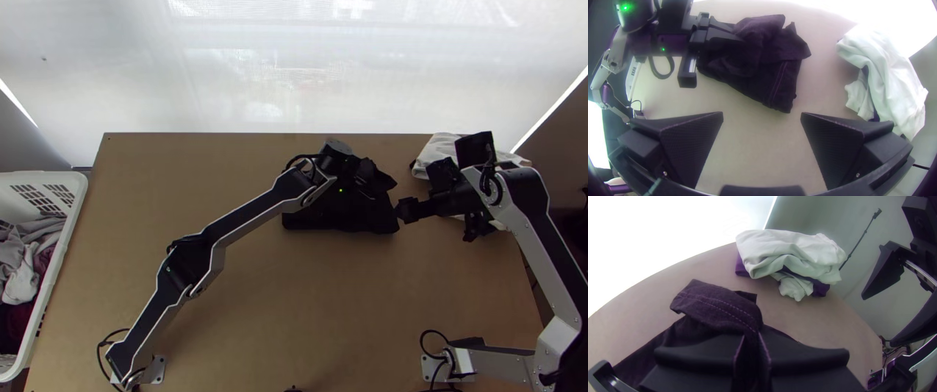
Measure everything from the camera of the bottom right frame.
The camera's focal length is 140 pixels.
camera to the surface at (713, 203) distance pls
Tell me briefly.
417 mm, roughly.

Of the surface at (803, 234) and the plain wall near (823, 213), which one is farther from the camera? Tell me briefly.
That would be the plain wall near (823, 213).

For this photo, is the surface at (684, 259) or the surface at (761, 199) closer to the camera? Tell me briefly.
That's the surface at (684, 259).

